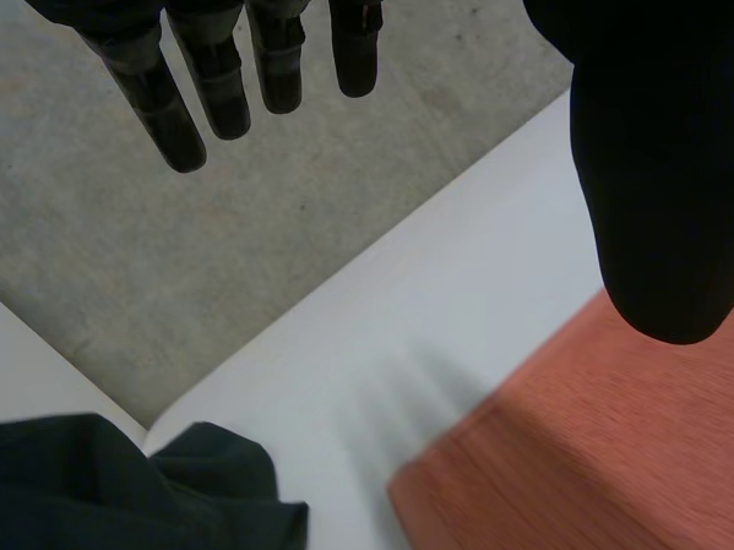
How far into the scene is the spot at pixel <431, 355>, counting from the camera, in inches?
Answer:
14.0
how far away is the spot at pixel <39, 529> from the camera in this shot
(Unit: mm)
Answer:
178
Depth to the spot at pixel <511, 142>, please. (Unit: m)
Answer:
0.658
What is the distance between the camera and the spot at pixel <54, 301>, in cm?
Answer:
60.2
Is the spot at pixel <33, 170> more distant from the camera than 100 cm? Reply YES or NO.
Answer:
NO.
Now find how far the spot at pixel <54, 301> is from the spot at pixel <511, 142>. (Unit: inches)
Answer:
24.9
